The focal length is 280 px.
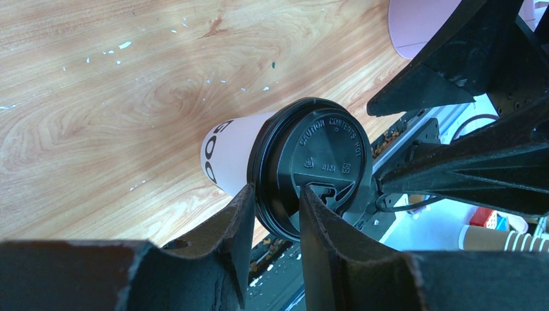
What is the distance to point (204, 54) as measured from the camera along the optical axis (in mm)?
234

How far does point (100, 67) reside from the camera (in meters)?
0.189

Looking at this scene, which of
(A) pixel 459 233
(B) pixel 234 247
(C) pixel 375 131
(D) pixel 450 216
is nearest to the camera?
(B) pixel 234 247

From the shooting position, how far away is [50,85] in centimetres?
17.4

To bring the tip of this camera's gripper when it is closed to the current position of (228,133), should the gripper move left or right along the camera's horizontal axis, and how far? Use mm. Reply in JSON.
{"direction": "left", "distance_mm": 35}

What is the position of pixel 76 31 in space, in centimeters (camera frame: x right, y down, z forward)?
(-13.2, -8.2, 17.9)

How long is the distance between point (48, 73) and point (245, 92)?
14.4 centimetres

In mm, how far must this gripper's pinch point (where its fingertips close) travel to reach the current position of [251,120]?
62

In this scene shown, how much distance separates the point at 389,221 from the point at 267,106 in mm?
293

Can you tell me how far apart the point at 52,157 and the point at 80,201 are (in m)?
0.034

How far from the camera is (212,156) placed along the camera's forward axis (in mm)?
213

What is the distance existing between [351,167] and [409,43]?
1.009 ft

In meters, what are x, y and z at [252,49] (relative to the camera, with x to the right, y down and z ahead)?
(-0.025, -0.102, 0.262)

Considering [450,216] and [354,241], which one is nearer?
[354,241]

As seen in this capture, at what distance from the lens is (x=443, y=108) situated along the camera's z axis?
0.514 meters

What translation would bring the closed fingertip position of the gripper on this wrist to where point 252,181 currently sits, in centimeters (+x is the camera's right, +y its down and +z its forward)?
(-1.3, -0.5, 0.2)

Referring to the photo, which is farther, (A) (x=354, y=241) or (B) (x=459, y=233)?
(B) (x=459, y=233)

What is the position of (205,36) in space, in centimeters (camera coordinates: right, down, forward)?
(-6.2, -10.2, 23.3)

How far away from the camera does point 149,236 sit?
22.2 centimetres

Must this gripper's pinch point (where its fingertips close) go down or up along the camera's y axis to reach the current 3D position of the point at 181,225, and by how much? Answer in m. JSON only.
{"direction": "down", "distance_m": 0.040}

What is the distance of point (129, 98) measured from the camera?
203 mm

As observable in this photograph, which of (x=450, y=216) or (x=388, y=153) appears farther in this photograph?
(x=450, y=216)

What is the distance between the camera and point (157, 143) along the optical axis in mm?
218

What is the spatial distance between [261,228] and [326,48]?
0.215 meters

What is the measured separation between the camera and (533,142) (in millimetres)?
106

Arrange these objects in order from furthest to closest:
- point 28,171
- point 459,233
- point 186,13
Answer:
1. point 459,233
2. point 186,13
3. point 28,171

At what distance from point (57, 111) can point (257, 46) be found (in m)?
0.167
